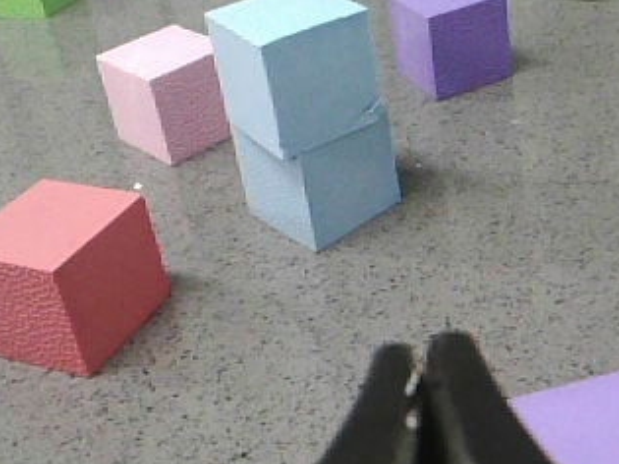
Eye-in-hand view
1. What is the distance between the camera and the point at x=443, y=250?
49.1 cm.
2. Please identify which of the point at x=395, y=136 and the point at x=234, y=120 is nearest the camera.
The point at x=234, y=120, it seems.
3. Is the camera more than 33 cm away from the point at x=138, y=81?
yes
